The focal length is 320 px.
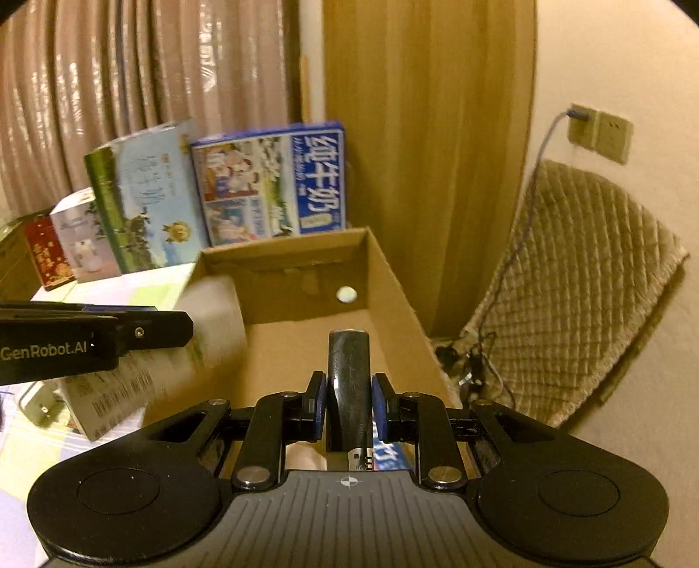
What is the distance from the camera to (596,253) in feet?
1.542

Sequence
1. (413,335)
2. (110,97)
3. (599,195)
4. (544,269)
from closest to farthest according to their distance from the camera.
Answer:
(413,335) → (599,195) → (544,269) → (110,97)

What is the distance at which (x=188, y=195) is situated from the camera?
521 millimetres

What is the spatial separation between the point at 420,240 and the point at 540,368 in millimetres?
427

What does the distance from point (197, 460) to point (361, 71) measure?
68.7 cm

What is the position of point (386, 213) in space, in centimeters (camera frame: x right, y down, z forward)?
(9.1, -20.5, 74.0)

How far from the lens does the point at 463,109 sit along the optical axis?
1.989ft

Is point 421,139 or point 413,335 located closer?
point 413,335

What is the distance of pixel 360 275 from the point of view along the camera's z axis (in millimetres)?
436

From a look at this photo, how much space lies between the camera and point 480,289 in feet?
3.100

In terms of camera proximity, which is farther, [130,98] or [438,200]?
[130,98]

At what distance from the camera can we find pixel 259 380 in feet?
1.243

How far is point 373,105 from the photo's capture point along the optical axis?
22.88 inches

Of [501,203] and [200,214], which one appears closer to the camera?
[200,214]

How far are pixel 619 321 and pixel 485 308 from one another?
42.0cm

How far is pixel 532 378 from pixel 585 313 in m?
0.216

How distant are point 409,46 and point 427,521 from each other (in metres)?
0.733

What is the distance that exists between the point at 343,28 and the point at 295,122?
89.6 centimetres

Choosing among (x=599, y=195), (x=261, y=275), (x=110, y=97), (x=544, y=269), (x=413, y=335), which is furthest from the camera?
(x=110, y=97)

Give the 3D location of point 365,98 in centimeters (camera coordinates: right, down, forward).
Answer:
(3.7, -41.1, 57.1)

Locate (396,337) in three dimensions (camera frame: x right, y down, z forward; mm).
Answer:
(51, 37, 331)

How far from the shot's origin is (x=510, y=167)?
0.713 meters

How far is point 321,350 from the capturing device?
0.417 metres
